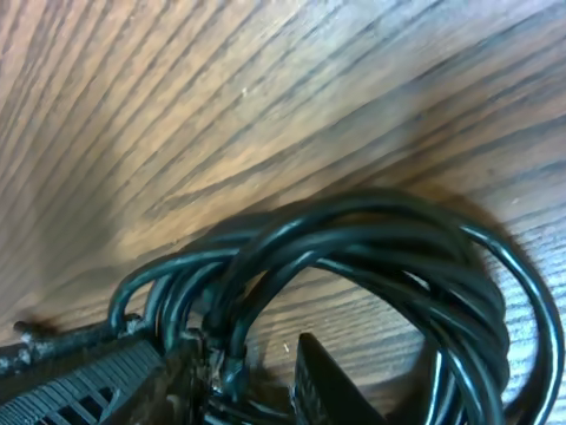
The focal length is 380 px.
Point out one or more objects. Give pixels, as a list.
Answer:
- cables [379,255]

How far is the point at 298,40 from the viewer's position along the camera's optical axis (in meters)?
0.102

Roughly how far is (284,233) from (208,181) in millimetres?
38

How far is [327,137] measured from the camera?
0.107m

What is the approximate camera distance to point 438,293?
0.324ft

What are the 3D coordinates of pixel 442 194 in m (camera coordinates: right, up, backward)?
(0.041, 0.005, -0.101)

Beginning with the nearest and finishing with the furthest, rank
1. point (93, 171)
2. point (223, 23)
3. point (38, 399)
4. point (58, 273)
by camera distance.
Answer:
point (38, 399)
point (223, 23)
point (93, 171)
point (58, 273)

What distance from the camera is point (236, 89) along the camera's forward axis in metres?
0.113

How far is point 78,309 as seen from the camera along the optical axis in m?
0.180

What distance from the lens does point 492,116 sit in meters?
0.091

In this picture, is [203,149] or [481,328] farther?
[203,149]

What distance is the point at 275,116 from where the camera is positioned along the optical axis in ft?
0.363

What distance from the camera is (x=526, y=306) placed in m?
0.102

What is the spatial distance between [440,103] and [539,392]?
0.265 feet

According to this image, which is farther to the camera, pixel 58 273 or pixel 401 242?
pixel 58 273

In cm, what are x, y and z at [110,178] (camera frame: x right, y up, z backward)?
(-6.7, 1.3, -14.4)

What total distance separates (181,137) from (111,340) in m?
0.067
